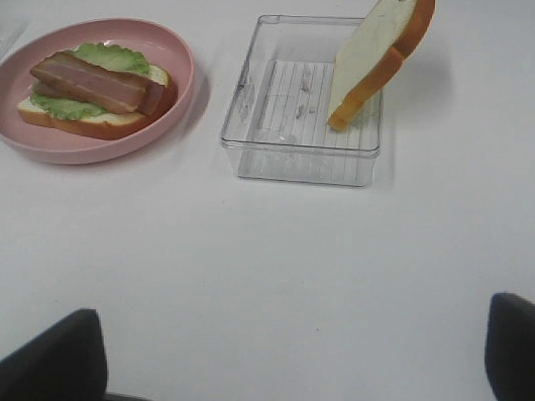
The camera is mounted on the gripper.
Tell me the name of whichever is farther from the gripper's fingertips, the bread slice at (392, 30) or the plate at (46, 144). The plate
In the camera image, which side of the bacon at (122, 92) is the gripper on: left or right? Right
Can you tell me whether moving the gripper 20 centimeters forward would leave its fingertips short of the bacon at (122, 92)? Yes
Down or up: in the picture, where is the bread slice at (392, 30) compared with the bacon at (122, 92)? Up
